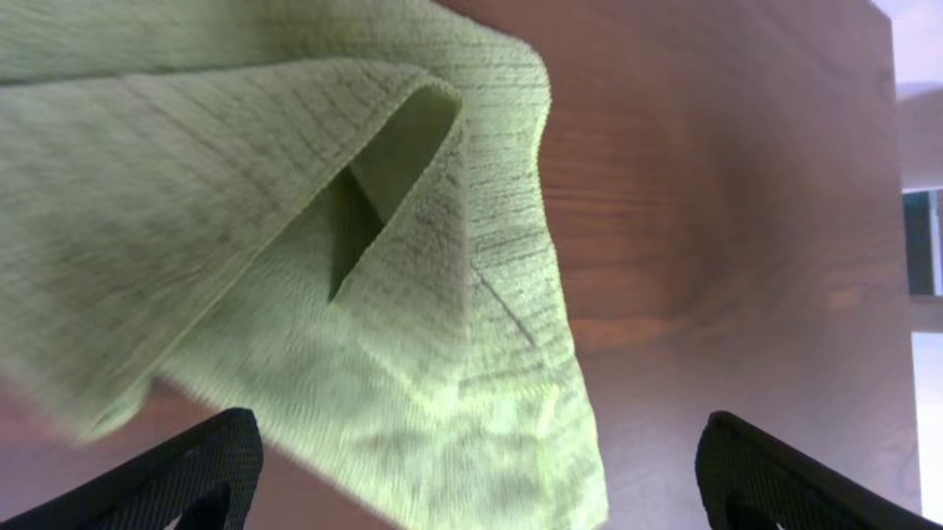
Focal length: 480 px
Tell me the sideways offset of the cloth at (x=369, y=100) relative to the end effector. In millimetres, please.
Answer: Left 32 millimetres
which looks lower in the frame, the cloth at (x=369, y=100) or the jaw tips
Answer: The jaw tips
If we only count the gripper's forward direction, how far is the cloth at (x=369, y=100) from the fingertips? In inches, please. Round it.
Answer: 3 inches
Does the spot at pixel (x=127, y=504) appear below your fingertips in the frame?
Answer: Yes
